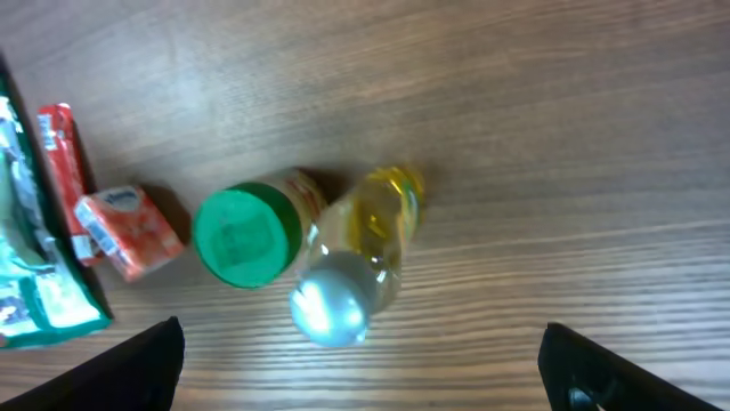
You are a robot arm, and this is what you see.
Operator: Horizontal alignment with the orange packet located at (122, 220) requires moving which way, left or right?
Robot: left
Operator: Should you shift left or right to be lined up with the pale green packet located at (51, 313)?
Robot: left
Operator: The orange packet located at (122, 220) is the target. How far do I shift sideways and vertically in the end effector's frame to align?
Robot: left by 197 millimetres, then down by 66 millimetres
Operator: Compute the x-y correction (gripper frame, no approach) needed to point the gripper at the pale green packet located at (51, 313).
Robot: left by 330 millimetres, then down by 195 millimetres
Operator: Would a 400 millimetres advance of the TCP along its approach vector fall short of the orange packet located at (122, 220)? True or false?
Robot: false
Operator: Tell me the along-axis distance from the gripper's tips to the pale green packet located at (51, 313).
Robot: ~231 millimetres
